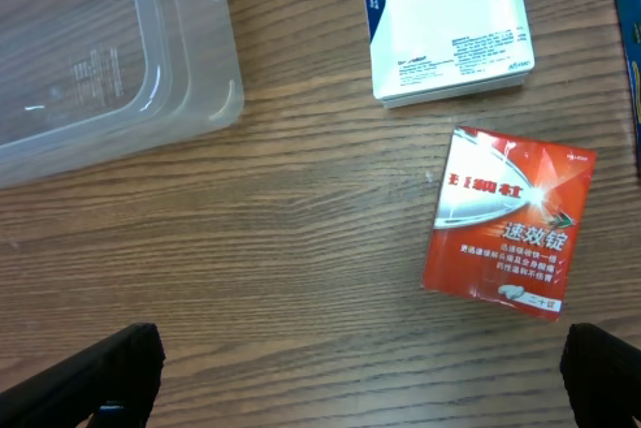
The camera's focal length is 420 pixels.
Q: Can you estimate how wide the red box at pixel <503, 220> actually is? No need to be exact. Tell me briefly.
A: Around 3 inches across.
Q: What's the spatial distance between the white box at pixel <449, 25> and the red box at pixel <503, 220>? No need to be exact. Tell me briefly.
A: About 4 inches apart.
